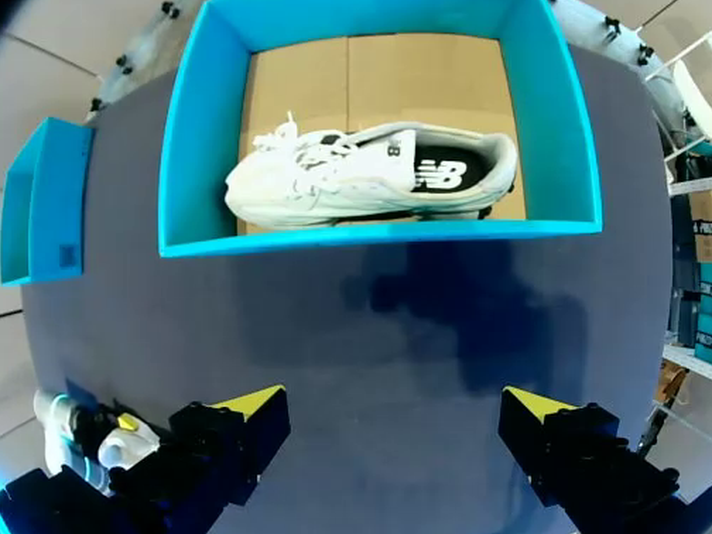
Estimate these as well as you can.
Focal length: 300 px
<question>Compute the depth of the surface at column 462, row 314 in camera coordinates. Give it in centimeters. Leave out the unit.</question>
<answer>33.0</answer>
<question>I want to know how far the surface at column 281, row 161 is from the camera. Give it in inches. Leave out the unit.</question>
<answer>10.3</answer>
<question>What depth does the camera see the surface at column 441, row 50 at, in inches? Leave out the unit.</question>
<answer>12.2</answer>
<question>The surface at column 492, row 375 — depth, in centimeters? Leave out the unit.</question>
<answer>32.9</answer>
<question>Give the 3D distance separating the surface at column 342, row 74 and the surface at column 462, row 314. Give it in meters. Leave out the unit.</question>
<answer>0.339</answer>
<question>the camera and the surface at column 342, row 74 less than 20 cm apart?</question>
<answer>No.</answer>
